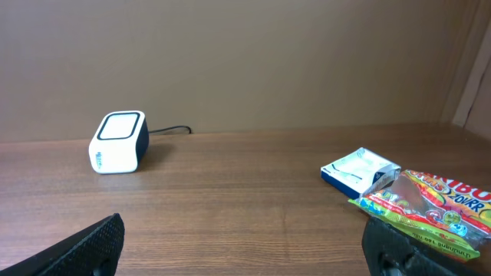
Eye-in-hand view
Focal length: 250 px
Relative to the camera, the colourful packet sits at a depth of 34cm.
To center on the colourful packet, the arm must translate right.
